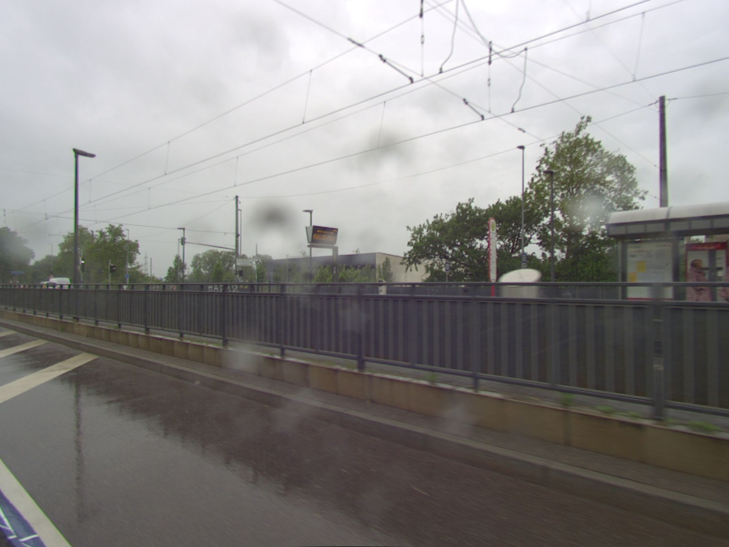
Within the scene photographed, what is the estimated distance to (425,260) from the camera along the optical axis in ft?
124

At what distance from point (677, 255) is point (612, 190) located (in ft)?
54.0

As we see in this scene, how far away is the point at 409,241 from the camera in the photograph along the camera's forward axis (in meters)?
34.9

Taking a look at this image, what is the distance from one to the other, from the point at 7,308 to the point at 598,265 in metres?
29.1

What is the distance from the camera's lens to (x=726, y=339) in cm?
305

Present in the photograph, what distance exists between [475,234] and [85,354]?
2886cm

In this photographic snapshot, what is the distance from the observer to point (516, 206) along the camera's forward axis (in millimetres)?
32064

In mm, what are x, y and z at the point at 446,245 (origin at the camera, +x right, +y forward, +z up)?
(6201, 34623, 2018)

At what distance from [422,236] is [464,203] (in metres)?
4.56

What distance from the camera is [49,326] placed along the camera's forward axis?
12688mm

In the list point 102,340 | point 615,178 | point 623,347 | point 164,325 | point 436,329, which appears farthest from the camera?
point 615,178

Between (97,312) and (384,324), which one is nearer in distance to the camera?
(384,324)

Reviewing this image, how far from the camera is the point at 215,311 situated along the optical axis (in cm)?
713

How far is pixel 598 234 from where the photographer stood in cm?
2751

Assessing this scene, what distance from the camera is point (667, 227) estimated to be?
1183 centimetres

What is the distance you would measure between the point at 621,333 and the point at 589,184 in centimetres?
2671

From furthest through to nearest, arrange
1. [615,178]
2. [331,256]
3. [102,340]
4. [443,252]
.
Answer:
[443,252] > [615,178] > [331,256] > [102,340]

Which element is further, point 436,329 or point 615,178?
point 615,178

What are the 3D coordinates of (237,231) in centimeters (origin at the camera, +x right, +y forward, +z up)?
(-1532, 5439, 494)

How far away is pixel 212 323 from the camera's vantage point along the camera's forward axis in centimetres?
722

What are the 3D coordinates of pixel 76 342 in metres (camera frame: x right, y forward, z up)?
(-6.42, 9.99, -1.49)

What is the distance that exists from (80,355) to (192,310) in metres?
3.56

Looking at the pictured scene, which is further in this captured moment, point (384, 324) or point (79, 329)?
point (79, 329)
